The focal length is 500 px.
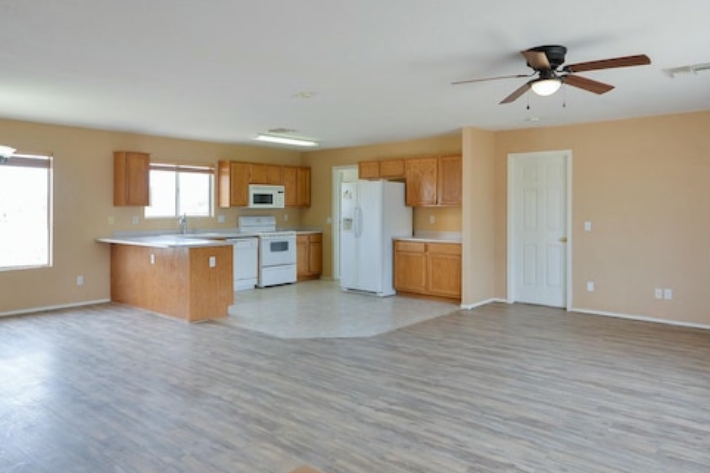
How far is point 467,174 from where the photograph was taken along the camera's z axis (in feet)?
22.0

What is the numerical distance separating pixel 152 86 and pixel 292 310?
3355mm

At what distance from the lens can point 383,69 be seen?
3.95m

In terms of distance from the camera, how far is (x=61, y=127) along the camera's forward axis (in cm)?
662

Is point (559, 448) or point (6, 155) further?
point (6, 155)

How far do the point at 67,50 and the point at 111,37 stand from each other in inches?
20.4

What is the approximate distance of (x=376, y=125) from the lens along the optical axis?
667 cm

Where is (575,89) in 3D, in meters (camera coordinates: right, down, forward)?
(2.06, -1.38, 4.59)

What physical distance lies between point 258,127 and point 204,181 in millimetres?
2176

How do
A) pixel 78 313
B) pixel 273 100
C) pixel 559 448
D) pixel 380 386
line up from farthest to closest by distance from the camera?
pixel 78 313 → pixel 273 100 → pixel 380 386 → pixel 559 448

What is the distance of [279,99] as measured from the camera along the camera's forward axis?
16.6ft

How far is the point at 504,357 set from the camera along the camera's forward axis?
4.66 meters

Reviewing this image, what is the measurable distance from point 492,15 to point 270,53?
5.24 ft

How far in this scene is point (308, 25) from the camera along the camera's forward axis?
3.00 meters

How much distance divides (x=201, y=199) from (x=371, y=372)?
5328 millimetres

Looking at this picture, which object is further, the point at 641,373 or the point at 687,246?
the point at 687,246

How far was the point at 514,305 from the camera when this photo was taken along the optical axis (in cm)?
700

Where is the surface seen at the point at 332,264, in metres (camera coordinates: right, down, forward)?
(-0.43, 0.52, 9.56)

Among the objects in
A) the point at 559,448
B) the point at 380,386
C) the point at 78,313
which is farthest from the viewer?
the point at 78,313

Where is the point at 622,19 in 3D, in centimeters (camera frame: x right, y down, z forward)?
(158, -128, 287)

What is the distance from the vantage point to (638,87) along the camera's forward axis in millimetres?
4488

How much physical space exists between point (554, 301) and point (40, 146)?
23.4 ft

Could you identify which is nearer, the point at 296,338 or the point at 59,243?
the point at 296,338
